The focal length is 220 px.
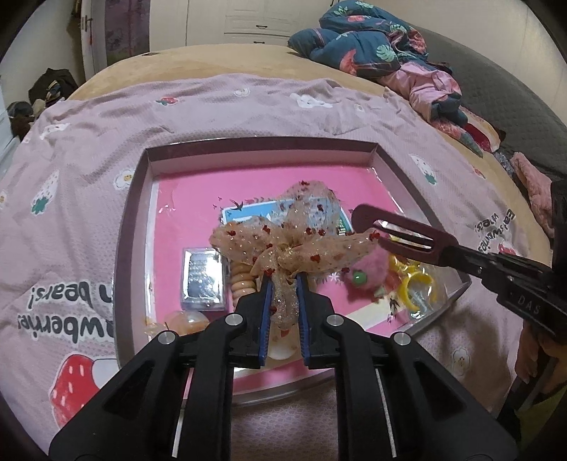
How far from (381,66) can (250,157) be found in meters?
0.96

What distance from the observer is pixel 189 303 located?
130 millimetres

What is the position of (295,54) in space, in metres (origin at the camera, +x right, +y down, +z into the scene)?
(0.068, -0.999, 0.984)

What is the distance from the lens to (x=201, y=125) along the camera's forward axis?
269 millimetres

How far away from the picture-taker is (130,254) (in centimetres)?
13.7

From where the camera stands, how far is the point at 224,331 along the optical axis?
71 mm

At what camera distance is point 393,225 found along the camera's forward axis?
0.18 m

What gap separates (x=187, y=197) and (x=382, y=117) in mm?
463

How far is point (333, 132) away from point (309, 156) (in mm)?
101

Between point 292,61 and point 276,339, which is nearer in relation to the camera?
point 276,339

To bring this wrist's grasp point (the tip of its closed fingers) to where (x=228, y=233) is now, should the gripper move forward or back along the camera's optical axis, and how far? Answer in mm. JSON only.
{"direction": "forward", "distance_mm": 19}

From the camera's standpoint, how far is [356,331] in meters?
0.07

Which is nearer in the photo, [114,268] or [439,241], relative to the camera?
[114,268]

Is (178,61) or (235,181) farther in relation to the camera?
(178,61)

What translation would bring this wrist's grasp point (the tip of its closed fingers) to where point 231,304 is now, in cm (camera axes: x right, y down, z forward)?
(-3.8, 2.3, 2.1)

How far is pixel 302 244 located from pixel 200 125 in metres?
0.24

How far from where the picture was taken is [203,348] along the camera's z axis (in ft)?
0.20

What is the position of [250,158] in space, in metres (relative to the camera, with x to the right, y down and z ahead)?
(-0.038, -0.078, 0.242)

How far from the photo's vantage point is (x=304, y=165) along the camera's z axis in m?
0.27

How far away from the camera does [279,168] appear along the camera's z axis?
0.26m

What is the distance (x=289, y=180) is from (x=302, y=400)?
0.22 metres

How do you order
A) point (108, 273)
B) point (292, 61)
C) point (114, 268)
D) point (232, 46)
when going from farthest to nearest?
point (232, 46)
point (292, 61)
point (108, 273)
point (114, 268)

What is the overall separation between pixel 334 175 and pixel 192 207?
17.4cm

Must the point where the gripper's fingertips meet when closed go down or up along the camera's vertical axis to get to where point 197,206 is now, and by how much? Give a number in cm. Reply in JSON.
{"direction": "up", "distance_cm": 5.4}

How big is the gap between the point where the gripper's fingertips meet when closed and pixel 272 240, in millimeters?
27

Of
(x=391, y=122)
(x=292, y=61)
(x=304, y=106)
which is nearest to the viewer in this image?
(x=304, y=106)

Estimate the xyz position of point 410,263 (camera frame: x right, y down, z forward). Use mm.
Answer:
(123, 36, 184)
